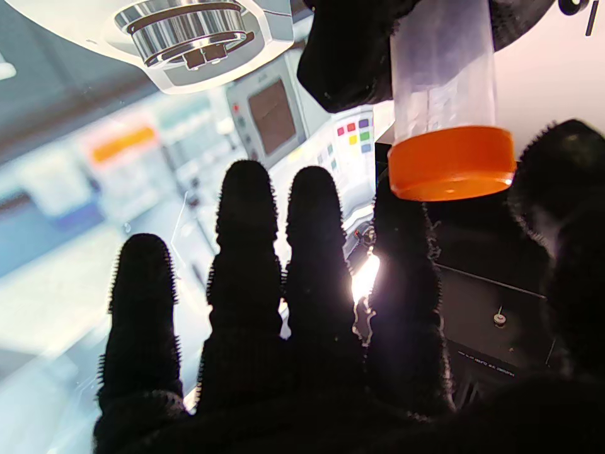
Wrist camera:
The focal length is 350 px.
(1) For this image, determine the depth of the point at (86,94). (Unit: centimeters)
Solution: Estimated at 54.4 cm.
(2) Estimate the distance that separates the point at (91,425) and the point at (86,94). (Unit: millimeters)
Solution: I'd say 568 mm.
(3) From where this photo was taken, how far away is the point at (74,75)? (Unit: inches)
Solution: Approximately 20.7 in.
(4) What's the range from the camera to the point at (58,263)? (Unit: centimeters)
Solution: About 54.9 cm from the camera.
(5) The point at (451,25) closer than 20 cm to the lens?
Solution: yep
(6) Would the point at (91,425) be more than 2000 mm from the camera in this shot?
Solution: nope
